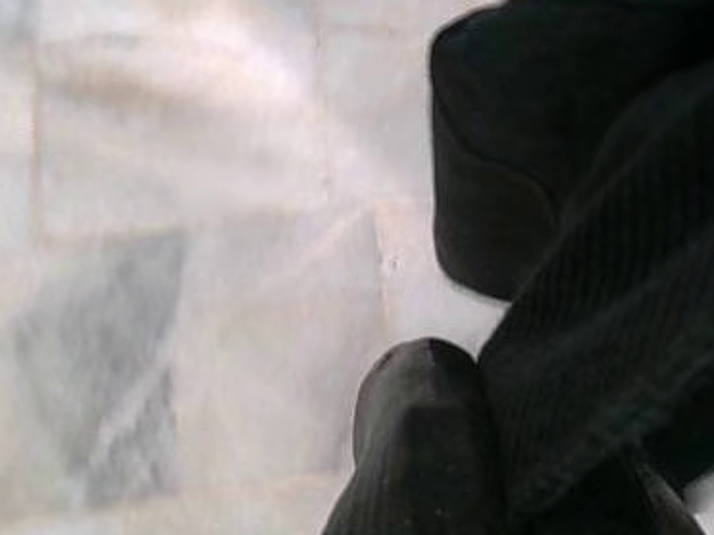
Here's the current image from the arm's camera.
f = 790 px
How far is point [522, 514] from me, looking through this camera? Tell me briefly.
62 mm or so.
Depth check: which is nearer the camera, point [593, 528] or point [218, 408]? Tell me briefly.
It's point [593, 528].
Please report the distance between the lens and point [122, 408]. Tell me briefly.
703 mm, roughly.
Please tell me the depth of point [179, 214] as seen from the camera. Tell me briefly.
Somewhere near 749 mm.
what's the real distance point [593, 528] to point [179, 214]
Tell me briefly.
Around 718 mm.
